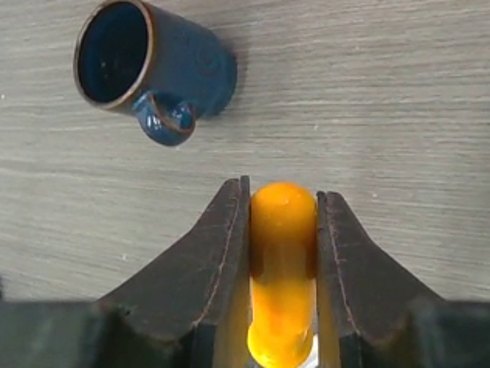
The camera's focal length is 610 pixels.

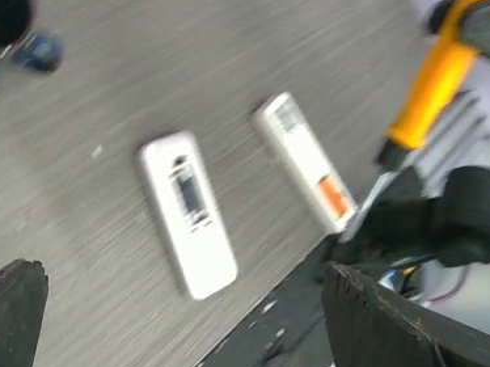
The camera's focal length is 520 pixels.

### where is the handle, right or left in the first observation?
left

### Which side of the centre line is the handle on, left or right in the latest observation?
left

